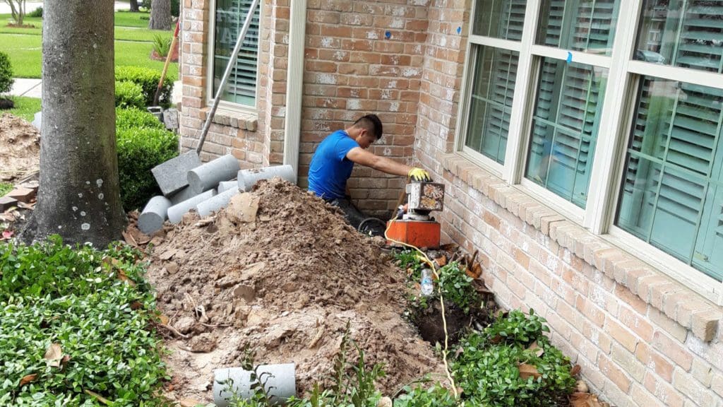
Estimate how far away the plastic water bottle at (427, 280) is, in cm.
509.0
